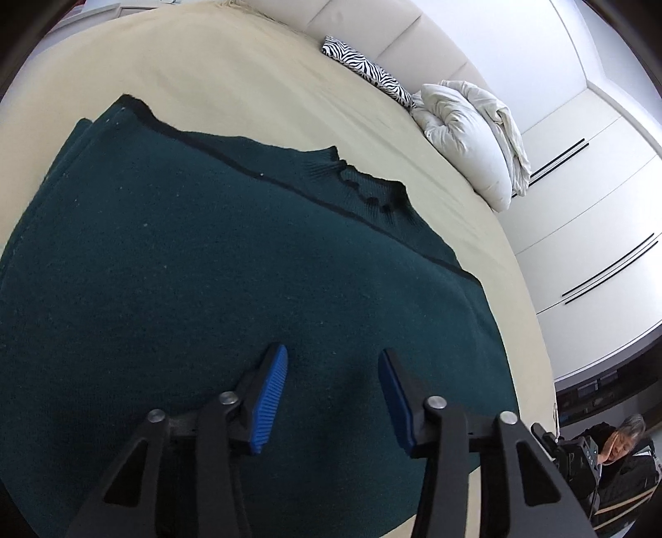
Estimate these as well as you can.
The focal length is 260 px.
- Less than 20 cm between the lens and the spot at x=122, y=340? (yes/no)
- Yes
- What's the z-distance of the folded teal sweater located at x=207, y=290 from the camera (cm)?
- About 10.1 cm
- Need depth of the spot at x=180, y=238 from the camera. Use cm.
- About 9.9 cm
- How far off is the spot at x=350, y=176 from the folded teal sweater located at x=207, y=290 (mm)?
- About 181 mm
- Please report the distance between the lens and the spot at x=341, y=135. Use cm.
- About 32.2 cm
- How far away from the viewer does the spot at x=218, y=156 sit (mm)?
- About 134 mm
